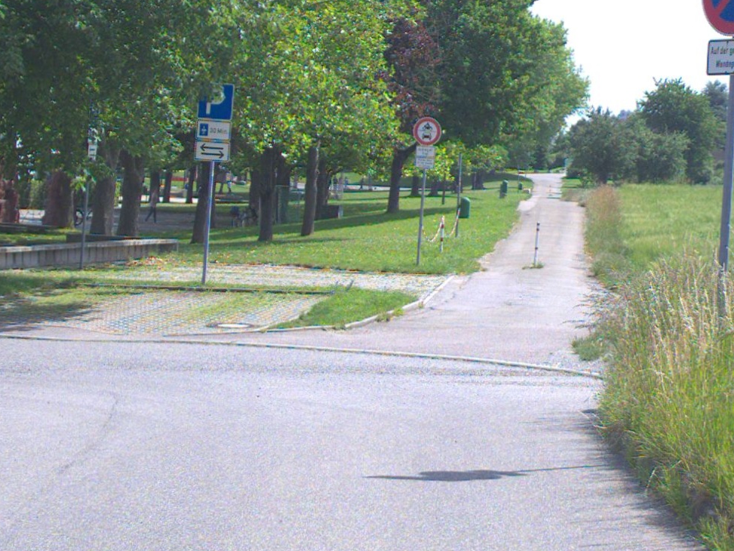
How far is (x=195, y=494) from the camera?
14421mm

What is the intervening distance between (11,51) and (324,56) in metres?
23.4

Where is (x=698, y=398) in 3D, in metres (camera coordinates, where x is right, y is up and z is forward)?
(1.82, -0.67, 14.17)

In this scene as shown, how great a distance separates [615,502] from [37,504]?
3.11 m

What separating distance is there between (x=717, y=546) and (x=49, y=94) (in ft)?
94.0

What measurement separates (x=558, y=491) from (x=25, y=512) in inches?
118

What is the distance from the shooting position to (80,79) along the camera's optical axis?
40.0 metres

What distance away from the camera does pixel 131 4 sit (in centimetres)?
3704

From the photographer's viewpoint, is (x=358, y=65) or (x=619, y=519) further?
(x=358, y=65)

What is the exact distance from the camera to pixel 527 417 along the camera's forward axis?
66.1 ft

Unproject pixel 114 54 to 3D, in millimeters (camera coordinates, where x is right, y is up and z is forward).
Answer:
(-3789, 3284, 38841)

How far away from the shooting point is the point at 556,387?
78.8 ft

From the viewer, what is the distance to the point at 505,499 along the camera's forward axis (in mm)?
14102

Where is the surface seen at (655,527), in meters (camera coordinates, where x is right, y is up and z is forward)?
(1.42, -1.24, 12.77)

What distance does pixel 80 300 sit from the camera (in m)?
39.8

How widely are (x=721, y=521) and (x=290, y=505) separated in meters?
2.60

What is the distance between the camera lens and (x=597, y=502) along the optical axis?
13.9 meters

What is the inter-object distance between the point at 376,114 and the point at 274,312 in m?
24.0

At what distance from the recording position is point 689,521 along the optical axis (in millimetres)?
13001
